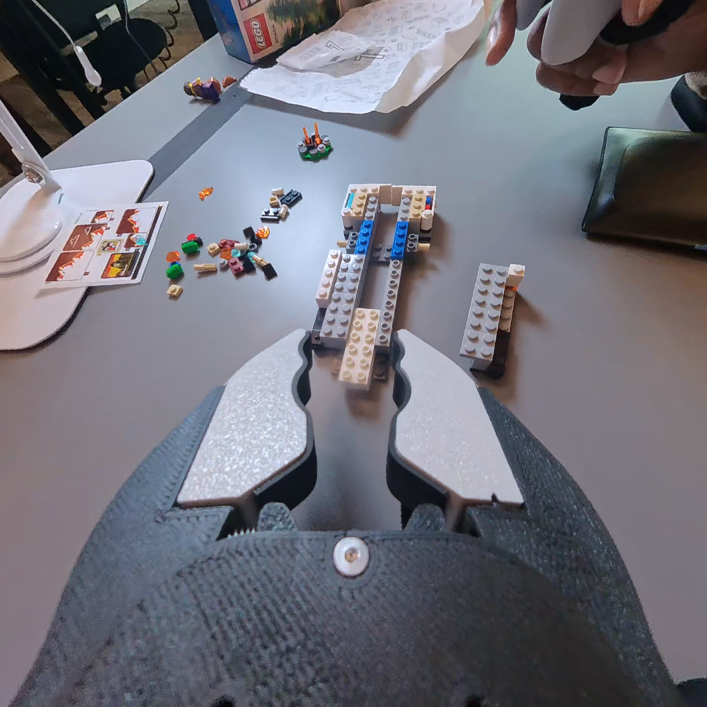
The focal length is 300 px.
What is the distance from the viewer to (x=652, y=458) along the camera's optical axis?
13.6 centimetres

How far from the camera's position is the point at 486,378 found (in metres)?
0.164

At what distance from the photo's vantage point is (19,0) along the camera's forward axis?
0.865m

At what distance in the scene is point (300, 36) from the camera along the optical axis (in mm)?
415

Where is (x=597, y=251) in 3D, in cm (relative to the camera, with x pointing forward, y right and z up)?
(19.2, 15.8, 6.6)

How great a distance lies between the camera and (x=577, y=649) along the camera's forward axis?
0.133ft

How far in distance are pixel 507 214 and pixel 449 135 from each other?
11.4cm

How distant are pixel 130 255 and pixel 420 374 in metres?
0.270

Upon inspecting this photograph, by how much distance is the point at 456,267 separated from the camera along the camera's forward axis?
20.1 cm

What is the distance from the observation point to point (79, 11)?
1.113 m

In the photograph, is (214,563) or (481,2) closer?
(214,563)

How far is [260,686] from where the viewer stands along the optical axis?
1.47 inches

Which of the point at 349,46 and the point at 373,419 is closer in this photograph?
the point at 373,419

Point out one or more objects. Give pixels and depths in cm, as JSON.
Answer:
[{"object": "sticker sheet", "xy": [103, 245], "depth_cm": 25.3}, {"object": "paper bag", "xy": [363, 57], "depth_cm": 36.2}, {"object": "grey plate sub-assembly", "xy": [489, 310], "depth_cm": 16.3}, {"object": "tan brick", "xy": [359, 344], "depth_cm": 16.9}]

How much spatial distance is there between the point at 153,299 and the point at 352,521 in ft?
0.688

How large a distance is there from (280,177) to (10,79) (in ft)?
13.931

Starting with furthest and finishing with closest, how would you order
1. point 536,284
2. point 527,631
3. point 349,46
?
1. point 349,46
2. point 536,284
3. point 527,631

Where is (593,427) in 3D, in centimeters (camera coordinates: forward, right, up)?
(14.5, 11.7, -3.6)
